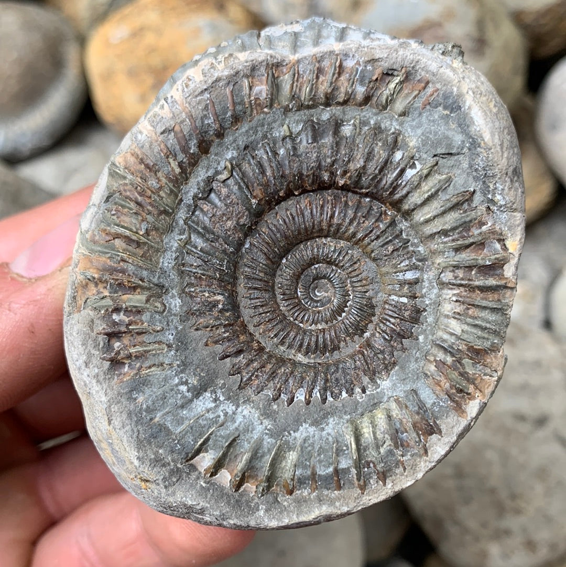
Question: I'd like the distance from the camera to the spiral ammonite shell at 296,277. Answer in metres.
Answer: approximately 0.13 meters

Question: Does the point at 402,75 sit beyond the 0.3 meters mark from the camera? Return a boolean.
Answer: false

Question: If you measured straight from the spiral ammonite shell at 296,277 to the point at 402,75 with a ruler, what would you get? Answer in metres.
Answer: approximately 0.04 meters

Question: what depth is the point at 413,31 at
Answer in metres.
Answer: approximately 0.19 meters

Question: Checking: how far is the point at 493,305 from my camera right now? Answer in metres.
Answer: approximately 0.13 meters

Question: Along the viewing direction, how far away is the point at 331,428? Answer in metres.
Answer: approximately 0.13 meters

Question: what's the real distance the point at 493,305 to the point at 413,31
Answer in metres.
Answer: approximately 0.09 meters

